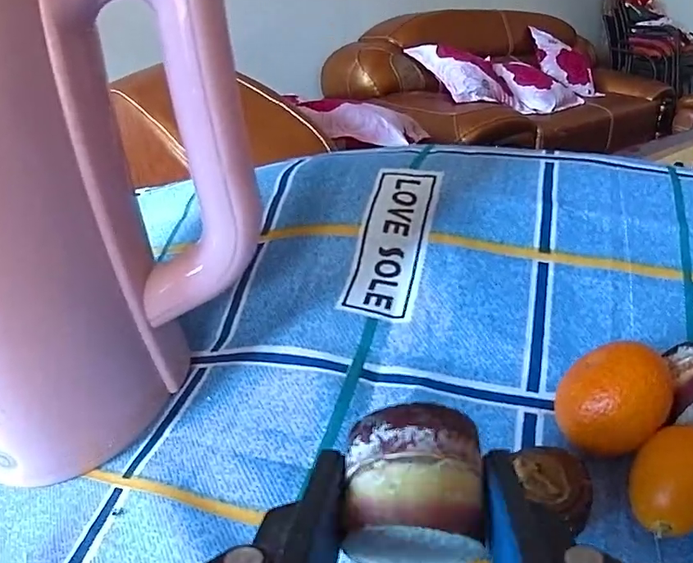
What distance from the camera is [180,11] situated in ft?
0.474

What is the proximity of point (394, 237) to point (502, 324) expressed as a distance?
7.5 centimetres

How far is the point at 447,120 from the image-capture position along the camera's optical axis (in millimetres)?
1771

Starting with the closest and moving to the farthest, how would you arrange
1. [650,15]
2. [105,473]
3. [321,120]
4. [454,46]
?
[105,473] < [321,120] < [454,46] < [650,15]

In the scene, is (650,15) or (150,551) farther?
(650,15)

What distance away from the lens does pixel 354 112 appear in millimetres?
1303

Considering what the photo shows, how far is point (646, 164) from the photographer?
0.265 meters

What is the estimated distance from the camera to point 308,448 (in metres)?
0.187

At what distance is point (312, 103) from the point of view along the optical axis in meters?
1.432

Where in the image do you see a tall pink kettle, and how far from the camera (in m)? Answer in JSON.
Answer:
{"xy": [9, 221], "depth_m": 0.147}

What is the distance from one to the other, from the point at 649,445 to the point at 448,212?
160 millimetres

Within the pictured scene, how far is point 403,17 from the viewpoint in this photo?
2316mm

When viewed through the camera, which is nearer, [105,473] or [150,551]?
[150,551]

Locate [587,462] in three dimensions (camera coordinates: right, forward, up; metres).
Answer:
(0.089, 0.163, -0.067)

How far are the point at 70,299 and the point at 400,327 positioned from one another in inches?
5.72

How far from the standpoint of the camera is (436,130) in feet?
5.774

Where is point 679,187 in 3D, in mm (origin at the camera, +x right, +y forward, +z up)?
(191, 244, 61)

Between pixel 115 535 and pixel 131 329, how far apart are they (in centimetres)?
8.5
